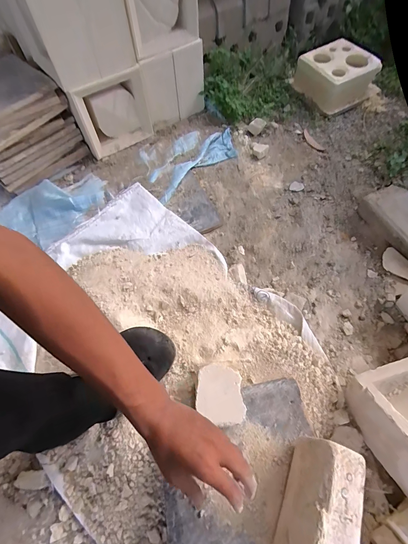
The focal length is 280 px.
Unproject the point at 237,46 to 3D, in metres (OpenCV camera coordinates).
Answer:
(0.116, -0.792, 0.993)

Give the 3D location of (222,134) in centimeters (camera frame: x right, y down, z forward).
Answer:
(6.1, -45.0, 92.8)

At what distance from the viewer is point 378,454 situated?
0.436 meters

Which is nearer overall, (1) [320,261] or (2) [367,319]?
(2) [367,319]

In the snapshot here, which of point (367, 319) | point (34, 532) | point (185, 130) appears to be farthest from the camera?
point (185, 130)

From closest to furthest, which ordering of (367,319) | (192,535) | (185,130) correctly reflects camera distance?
(192,535), (367,319), (185,130)

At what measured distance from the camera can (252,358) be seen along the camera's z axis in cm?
51.9

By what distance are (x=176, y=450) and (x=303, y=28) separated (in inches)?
56.78

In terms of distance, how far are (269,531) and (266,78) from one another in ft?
4.256

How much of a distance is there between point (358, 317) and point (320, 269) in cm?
13.2

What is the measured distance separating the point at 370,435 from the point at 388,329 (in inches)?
9.29

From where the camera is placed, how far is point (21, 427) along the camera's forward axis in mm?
306

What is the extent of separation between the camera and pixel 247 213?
776 mm

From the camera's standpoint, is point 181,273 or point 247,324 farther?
point 181,273

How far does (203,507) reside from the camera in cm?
40.0

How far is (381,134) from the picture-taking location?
3.057ft

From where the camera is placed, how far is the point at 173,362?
0.497 metres

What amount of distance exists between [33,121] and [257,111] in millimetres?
712

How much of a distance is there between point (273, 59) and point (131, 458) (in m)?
1.324

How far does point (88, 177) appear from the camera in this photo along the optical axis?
2.769ft

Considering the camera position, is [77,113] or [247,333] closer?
[247,333]

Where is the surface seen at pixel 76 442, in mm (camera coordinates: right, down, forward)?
(-222, 298, 492)

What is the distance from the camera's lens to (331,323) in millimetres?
588
